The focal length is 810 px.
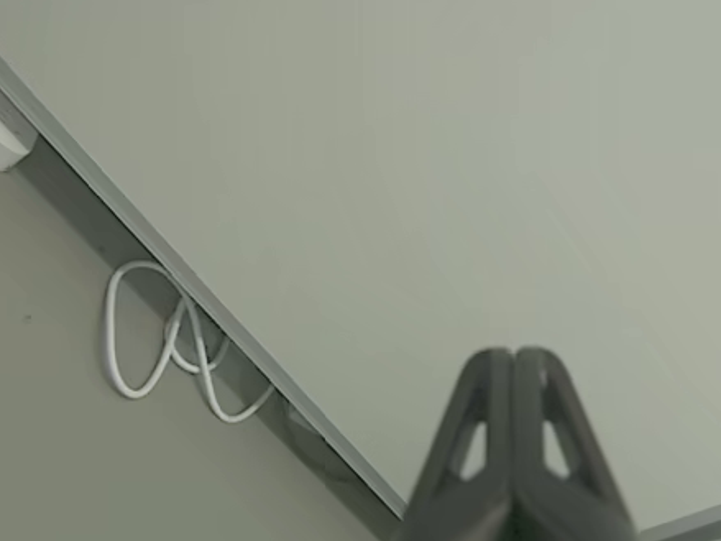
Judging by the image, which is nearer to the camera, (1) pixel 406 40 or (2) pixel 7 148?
(1) pixel 406 40

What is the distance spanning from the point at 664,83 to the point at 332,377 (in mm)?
433

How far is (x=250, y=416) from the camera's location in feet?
2.94

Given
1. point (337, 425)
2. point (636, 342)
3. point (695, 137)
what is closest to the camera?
point (695, 137)

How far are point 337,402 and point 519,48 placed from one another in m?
0.41

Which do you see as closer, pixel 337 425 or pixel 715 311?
pixel 715 311

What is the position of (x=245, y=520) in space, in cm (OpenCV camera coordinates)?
(-11.1, 24.8, 82.7)

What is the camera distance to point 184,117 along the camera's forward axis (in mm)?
719

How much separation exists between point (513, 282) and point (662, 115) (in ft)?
0.66

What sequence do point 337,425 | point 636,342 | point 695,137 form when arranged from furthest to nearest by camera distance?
point 337,425
point 636,342
point 695,137

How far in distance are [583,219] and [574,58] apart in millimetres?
141

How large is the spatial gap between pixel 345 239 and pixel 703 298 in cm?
33.2

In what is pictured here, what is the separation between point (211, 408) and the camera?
2.819ft

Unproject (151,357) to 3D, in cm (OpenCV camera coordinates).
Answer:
(-19.5, 8.4, 82.6)

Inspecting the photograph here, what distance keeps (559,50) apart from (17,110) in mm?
477

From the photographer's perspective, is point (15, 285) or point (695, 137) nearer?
point (695, 137)

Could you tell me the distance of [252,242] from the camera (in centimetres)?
76.9

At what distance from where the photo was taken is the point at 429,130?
0.67 meters

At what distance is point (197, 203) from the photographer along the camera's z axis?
760mm

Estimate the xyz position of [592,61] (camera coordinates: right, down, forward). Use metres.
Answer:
(0.179, -0.164, 0.612)

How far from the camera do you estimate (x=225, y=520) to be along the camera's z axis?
0.81 m

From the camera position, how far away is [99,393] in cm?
75.7

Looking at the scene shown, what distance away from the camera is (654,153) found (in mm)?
637
